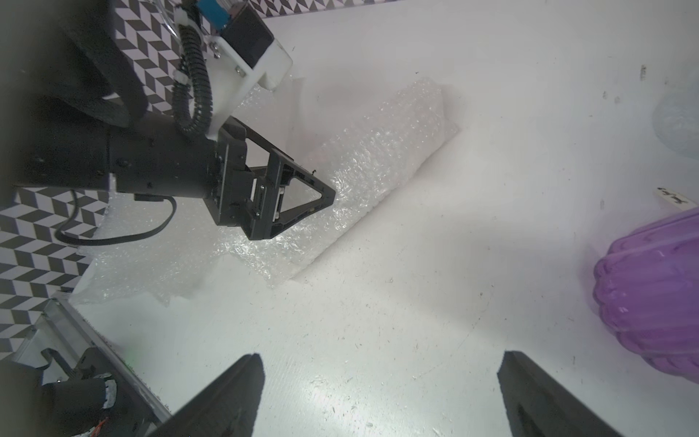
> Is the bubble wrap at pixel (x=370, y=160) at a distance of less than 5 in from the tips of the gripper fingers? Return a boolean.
false
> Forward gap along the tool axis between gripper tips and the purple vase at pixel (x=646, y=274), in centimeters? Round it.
9 cm
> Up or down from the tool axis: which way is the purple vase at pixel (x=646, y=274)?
down
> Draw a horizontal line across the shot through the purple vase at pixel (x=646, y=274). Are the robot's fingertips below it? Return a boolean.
true
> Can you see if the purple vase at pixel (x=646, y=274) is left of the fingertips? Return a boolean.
false
